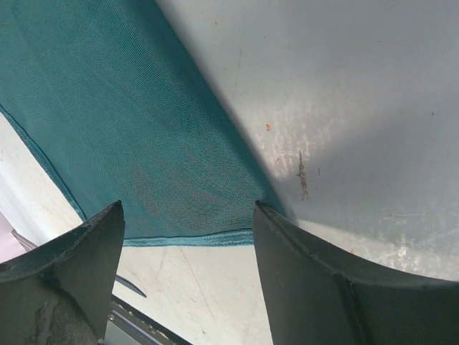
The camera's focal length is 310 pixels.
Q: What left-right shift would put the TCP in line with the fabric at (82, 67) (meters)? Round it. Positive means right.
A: -0.06
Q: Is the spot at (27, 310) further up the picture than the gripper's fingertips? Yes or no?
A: no
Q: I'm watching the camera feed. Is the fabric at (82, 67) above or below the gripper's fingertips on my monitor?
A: above
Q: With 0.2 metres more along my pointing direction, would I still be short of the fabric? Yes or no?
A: no
